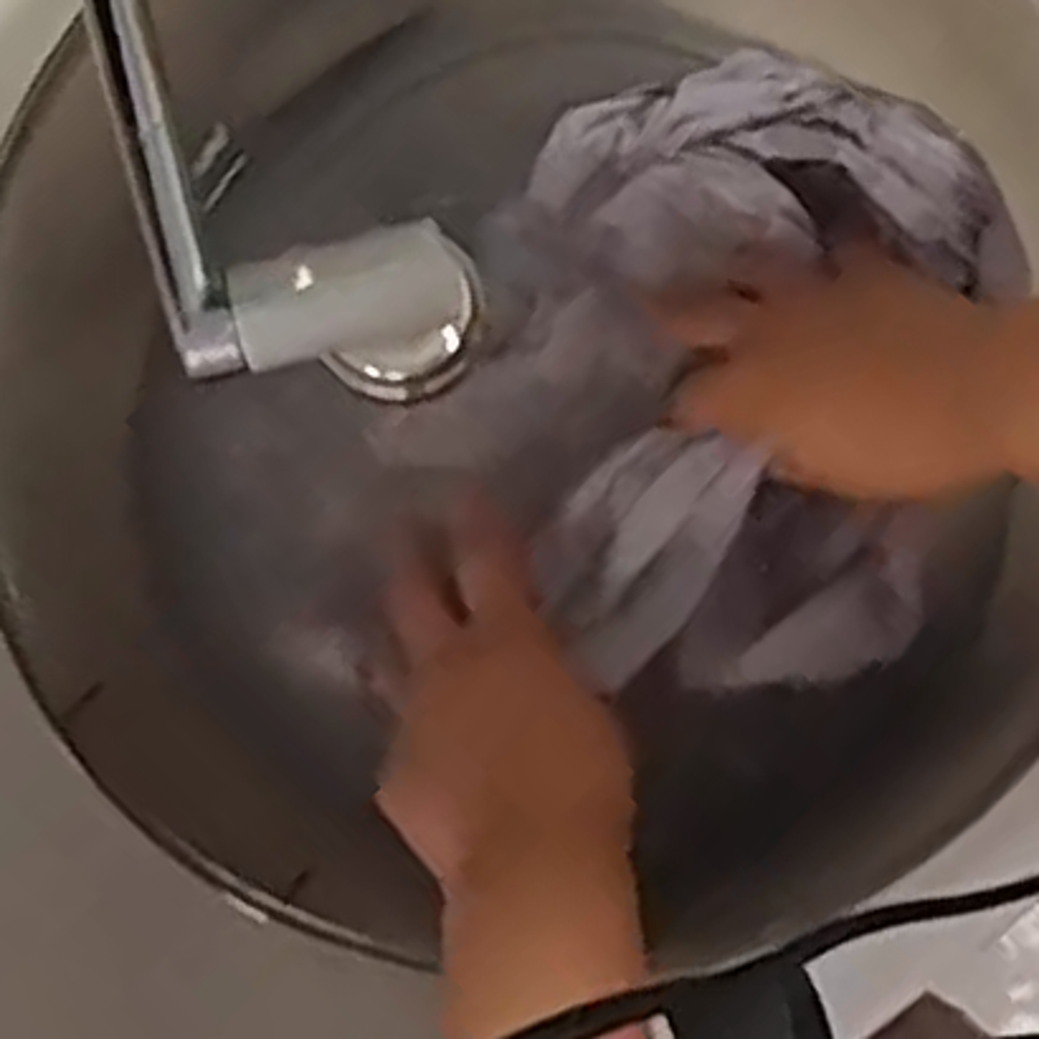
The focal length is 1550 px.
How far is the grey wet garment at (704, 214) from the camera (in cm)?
54.3
